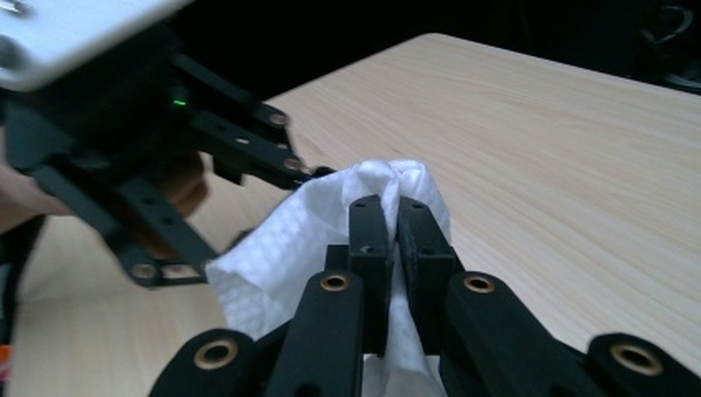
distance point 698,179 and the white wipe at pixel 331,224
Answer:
Just about 0.302 metres.
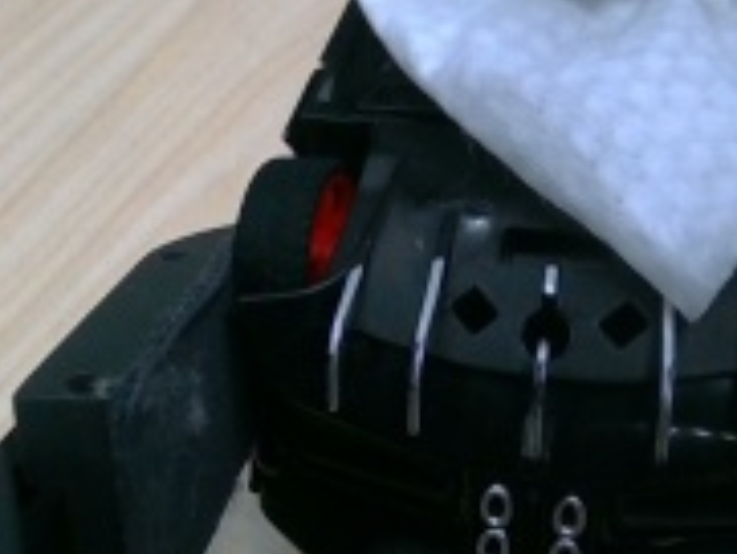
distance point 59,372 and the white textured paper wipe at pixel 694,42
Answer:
Just about 0.063 metres.
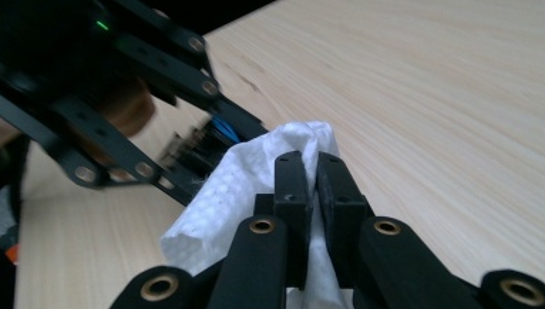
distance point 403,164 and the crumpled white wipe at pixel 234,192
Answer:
Just about 0.168 metres.
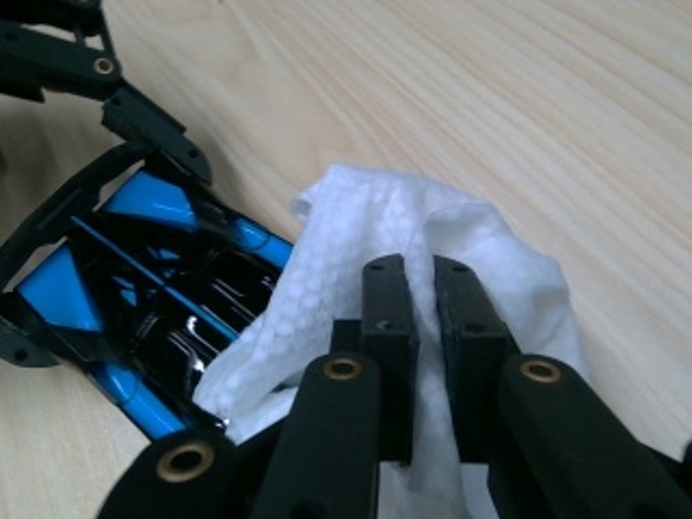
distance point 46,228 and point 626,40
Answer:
Just about 0.218 metres.
